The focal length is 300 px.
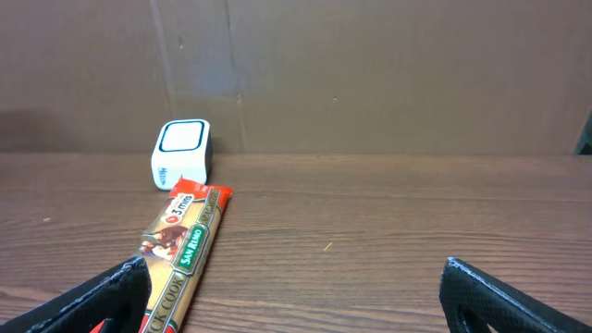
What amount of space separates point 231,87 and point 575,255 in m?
0.590

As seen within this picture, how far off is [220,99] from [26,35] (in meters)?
0.407

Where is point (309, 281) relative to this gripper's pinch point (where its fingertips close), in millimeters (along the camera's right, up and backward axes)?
(18, -94, -237)

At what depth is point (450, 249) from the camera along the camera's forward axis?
14.61 inches

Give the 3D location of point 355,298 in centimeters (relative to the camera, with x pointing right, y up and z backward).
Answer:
(6.5, -13.8, -30.9)

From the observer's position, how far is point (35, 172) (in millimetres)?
613

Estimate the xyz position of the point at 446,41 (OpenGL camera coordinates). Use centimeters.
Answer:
(27.4, 22.3, -53.4)

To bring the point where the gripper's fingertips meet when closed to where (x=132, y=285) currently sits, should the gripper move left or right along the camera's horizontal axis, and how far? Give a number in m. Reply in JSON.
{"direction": "left", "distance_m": 0.046}

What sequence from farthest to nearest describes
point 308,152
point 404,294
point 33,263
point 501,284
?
point 308,152 > point 33,263 > point 404,294 > point 501,284

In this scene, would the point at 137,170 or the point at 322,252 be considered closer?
the point at 322,252

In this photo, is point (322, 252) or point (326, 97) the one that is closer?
point (322, 252)

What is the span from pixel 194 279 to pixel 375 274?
0.644ft

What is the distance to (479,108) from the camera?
0.582 metres

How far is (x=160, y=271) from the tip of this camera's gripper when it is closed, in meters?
0.250

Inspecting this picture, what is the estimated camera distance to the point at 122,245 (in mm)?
394

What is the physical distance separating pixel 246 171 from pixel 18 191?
410 mm

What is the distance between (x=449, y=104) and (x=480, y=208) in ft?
0.756

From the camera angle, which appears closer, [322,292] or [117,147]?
[322,292]

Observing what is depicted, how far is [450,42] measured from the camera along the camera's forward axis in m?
0.534

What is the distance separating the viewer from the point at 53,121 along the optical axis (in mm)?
681

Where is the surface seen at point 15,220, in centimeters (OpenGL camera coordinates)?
(-42.4, -8.4, -45.3)

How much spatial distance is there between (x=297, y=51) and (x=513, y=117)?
0.444m

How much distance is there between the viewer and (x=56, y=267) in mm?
360

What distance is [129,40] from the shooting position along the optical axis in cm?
58.3

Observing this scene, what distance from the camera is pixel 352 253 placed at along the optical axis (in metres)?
0.369

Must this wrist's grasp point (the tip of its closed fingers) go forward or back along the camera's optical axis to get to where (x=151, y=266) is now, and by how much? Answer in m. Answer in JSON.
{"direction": "forward", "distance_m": 0.206}

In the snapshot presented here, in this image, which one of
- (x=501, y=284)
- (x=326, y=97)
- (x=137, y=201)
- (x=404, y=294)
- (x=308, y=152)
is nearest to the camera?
(x=501, y=284)
